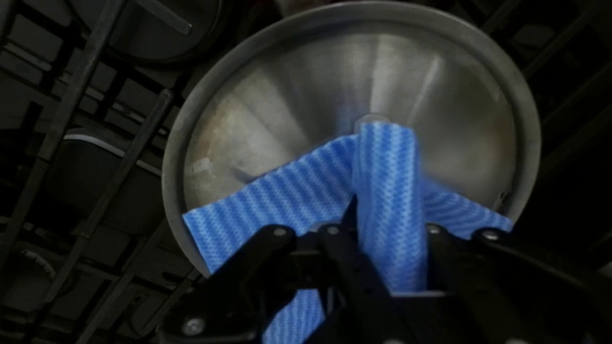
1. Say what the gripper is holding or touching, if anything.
The gripper is holding a blue cloth with a wavy pattern.
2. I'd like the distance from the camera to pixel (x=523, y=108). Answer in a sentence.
Pixel (x=523, y=108) lies at roughly 17.0 centimetres from the camera.
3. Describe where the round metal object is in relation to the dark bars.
The round metal object is on top of the dark bars.
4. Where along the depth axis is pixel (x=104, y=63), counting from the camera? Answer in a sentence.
Pixel (x=104, y=63) has a depth from the camera of 27.0 centimetres.
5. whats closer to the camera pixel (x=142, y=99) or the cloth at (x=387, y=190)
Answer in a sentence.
Of the two, pixel (x=142, y=99) and the cloth at (x=387, y=190), the one nearest the camera is the cloth at (x=387, y=190).
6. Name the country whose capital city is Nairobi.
Kenya
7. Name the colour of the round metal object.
Silver-grey
